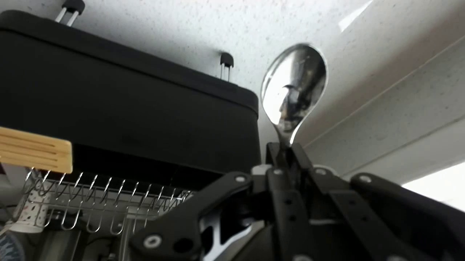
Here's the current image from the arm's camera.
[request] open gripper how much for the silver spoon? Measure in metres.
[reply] 0.037
